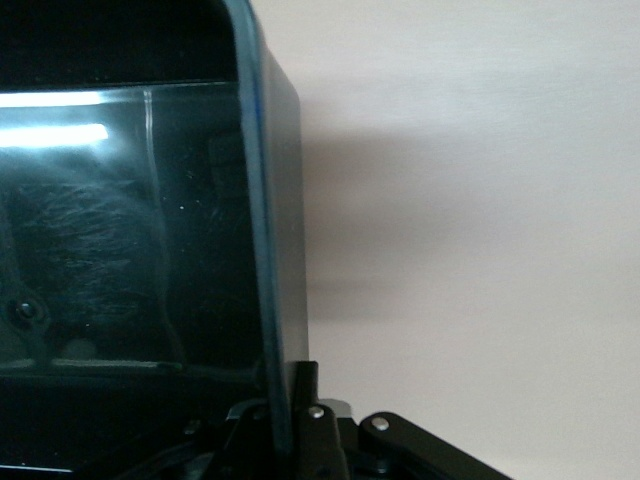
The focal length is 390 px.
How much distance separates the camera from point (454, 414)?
27.8 cm

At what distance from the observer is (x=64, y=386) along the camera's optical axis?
204mm

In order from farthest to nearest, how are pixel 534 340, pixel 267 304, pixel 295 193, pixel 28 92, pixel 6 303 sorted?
pixel 534 340 → pixel 6 303 → pixel 28 92 → pixel 295 193 → pixel 267 304

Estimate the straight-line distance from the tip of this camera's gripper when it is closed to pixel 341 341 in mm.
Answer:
112

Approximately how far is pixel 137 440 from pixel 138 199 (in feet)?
0.362

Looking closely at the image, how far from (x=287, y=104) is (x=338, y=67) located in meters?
0.128

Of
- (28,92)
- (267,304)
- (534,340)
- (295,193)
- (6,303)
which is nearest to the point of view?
(267,304)

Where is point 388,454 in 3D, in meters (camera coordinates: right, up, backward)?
(0.017, -0.055, -0.100)

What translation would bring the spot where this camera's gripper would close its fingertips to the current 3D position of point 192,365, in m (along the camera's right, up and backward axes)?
(-0.056, -0.004, -0.035)

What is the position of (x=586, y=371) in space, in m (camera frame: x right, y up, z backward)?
(0.176, -0.087, -0.256)

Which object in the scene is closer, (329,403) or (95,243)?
(95,243)

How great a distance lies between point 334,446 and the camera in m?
0.095

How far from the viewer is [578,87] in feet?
0.688

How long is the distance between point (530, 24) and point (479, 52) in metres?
0.028

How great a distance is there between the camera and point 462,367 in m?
0.267

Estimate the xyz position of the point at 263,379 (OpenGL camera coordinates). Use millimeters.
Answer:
(-31, -73, -204)

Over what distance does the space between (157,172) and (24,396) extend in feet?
0.486

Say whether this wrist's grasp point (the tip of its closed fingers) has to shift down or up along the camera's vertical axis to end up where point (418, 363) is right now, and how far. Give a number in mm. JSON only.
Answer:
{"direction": "down", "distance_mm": 26}

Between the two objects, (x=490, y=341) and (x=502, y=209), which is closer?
(x=502, y=209)

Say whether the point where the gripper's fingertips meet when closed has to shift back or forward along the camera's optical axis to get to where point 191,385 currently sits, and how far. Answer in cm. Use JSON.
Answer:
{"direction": "forward", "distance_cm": 3.7}

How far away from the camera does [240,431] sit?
10.8 centimetres

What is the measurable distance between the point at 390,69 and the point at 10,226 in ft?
0.701

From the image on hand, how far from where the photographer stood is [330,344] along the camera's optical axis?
275 mm

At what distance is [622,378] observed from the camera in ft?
0.834

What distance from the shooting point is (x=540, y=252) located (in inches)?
9.36

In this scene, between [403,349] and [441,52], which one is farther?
[403,349]

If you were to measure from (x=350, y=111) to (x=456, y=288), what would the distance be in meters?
0.131
